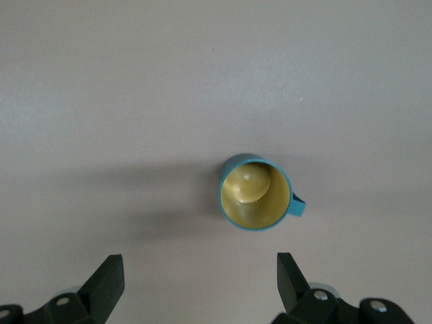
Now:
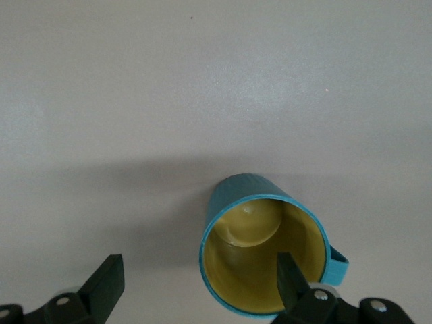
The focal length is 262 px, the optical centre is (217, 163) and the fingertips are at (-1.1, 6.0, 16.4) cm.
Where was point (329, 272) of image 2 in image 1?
[291, 207]
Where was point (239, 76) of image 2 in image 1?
[245, 88]
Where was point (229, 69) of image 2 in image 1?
[237, 84]
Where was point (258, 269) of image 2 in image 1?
[257, 214]
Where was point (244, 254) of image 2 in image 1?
[247, 208]
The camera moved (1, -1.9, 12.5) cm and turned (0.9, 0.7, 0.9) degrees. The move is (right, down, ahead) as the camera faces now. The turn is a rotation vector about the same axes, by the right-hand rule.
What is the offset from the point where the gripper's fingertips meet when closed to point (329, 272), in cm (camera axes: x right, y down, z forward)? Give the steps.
Same point in image 1: (291, 207)
Lens distortion: small
Corrected for the turn = (291, 207) rotated by (-0.9, -0.7, -0.9) degrees = (288, 210)
Parallax in y = 210 - 272 = -62 px
Pixels from centre = 210 - 163 = 47 px
Depth = (focal length * move down - pixels from centre * move ahead) / parallax = (262 * (-1.9) - 47 * 12.5) / (-62) = (-497.8 - 587.5) / (-62) = -1085.3 / (-62) = 17.5 cm
Right of the camera = (x - centre x) * depth / focal length = (329 - 217) * 17.5 / 262 = 7.5 cm
Down from the camera = (y - centre y) * depth / focal length = (272 - 163) * 17.5 / 262 = 7.3 cm
Offset = (right, down, depth) - fingertips = (7.5, 7.3, 17.5) - (-1.1, 6.0, 16.4) = (8.6, 1.3, 1.1) cm
Between the fingers? no
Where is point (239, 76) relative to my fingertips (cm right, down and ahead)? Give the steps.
Same point in image 1: (245, 88)
Lens distortion: small
Corrected for the turn = (245, 88) rotated by (-0.9, -0.7, -0.9) degrees = (241, 92)
Parallax in y = 92 - 76 = 16 px
Pixels from centre = 92 - 163 = -71 px
Depth = (focal length * move down - pixels from centre * move ahead) / parallax = (262 * (-1.9) - (-71) * 12.5) / 16 = (-497.8 - (-887.5)) / 16 = 389.7 / 16 = 24.4 cm
Right of the camera = (x - centre x) * depth / focal length = (239 - 217) * 24.4 / 262 = 2.0 cm
Down from the camera = (y - centre y) * depth / focal length = (76 - 163) * 24.4 / 262 = -8.1 cm
Offset = (right, down, depth) - fingertips = (2.0, -8.1, 24.4) - (-1.1, 6.0, 16.4) = (3.1, -14.1, 8.0) cm
Between the fingers? no
